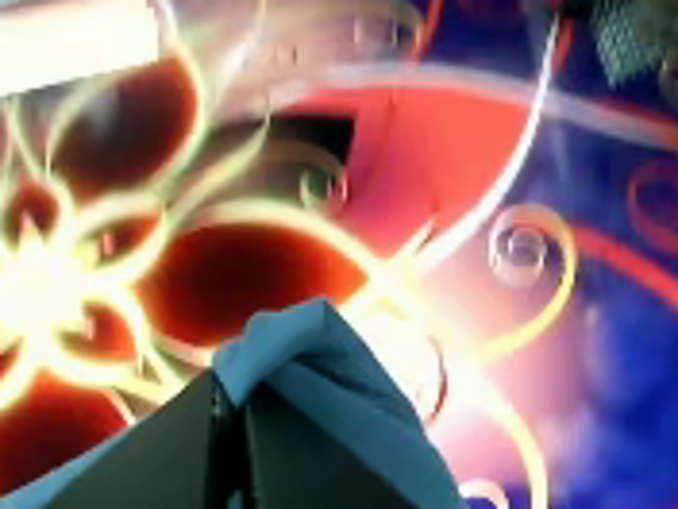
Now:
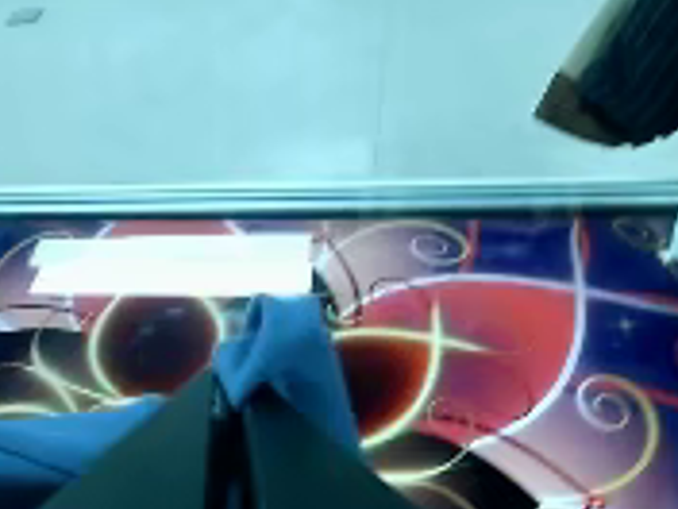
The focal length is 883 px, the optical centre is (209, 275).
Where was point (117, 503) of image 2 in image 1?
on the gripper
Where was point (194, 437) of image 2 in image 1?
on the gripper
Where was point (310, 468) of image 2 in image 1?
on the gripper
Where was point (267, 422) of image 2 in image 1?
on the gripper
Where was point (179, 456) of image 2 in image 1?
on the gripper
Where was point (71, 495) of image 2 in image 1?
on the gripper
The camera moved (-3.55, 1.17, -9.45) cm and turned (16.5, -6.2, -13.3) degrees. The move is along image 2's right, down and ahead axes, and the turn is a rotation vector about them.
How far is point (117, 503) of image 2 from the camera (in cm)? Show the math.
Same point in image 1: it moves with the camera, so can't triangulate
Depth ≈ 11.0 cm
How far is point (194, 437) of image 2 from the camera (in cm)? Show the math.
Same point in image 1: it moves with the camera, so can't triangulate
Depth ≈ 13.1 cm
